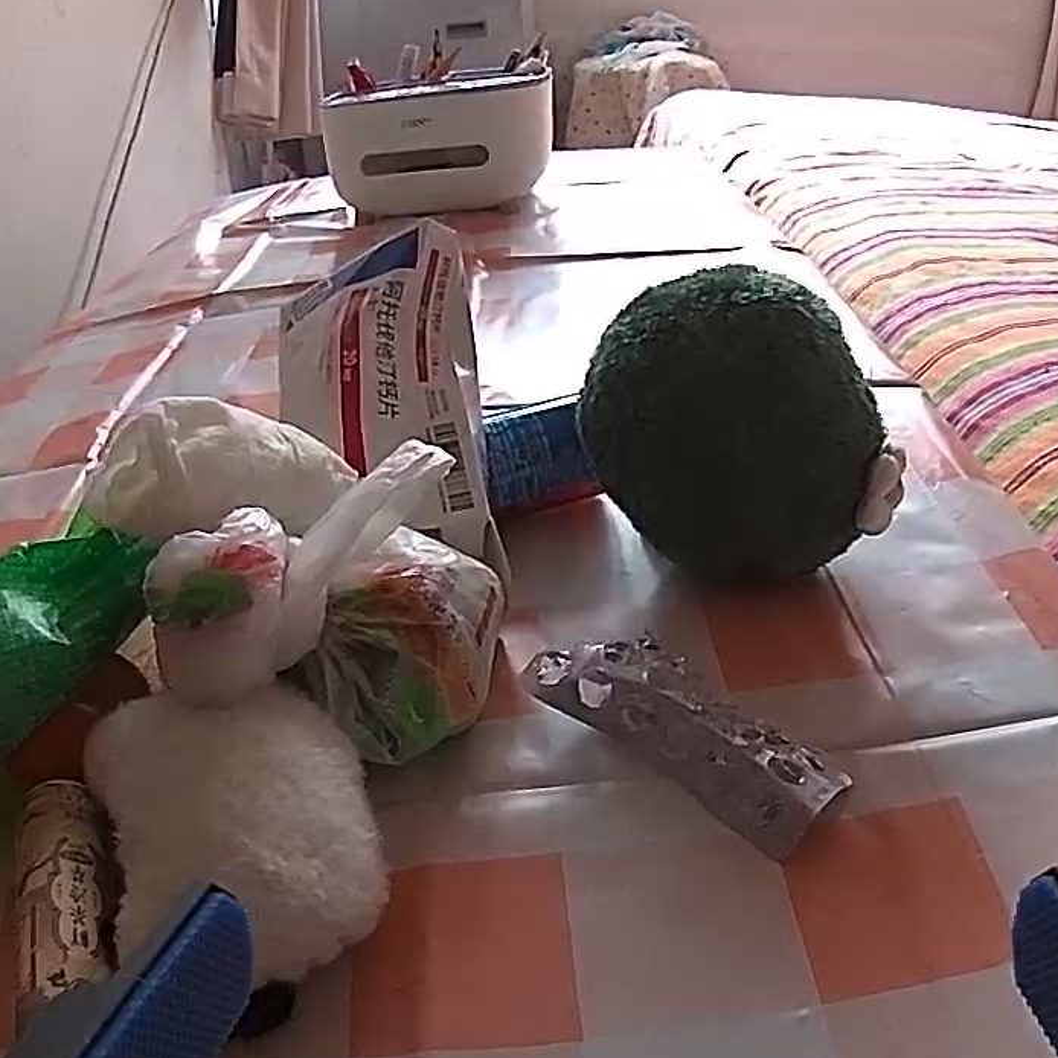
Prompt: Find the true width of the silver blister pack. A rough figure will do.
Response: My estimate is 27 mm.

Prompt: i need the depth for the paper roll
A rough figure will do.
Response: It's about 193 mm away.

Prompt: How far is it from the white plush toy at pixel (244, 831) over to the green plush ball at pixel (732, 427)? A rough figure will do.
Response: Close to 189 mm.

Prompt: Tell which is farther away: the white plush toy or the white organiser.
Response: The white organiser is the farther one.

Prompt: What depth would a depth sensor at the camera report for the knotted plastic bag? A rough figure will do.
Response: It's 245 mm away.

Prompt: Camera-wise, the green wrapper or the medicine box, which is closer?
Response: The green wrapper is closer to the camera.

